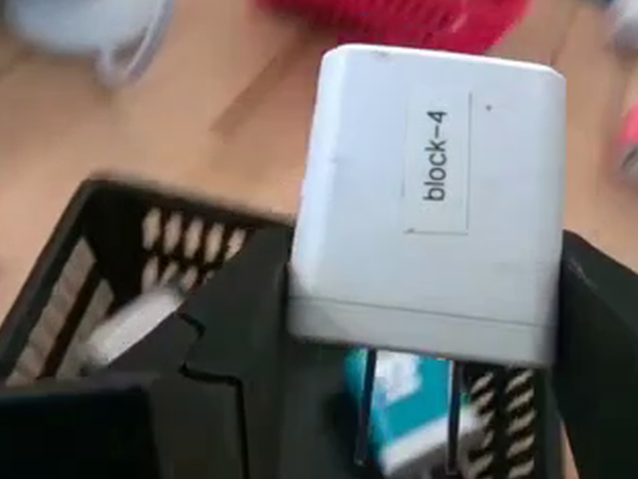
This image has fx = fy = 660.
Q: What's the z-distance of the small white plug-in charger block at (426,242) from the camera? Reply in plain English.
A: The camera is separated from the small white plug-in charger block at (426,242) by 88 mm.
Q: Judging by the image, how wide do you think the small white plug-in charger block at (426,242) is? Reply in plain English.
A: From the image, the width of the small white plug-in charger block at (426,242) is estimated at 36 mm.
